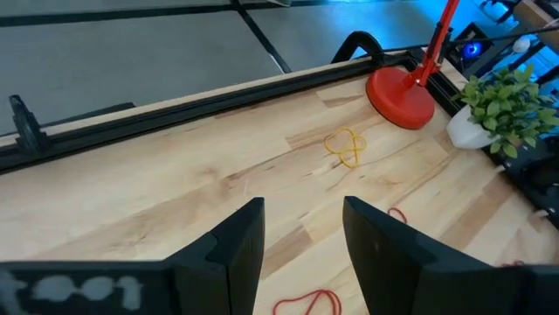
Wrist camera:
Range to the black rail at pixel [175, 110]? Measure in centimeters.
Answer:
37.9 centimeters
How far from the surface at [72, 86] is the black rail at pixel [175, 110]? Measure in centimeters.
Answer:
129.2 centimeters
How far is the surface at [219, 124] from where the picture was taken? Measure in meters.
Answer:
0.409 meters
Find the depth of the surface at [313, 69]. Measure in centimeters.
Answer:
54.2 centimeters
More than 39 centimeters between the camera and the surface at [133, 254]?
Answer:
no
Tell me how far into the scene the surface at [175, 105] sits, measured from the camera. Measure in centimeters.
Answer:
38.3 centimeters
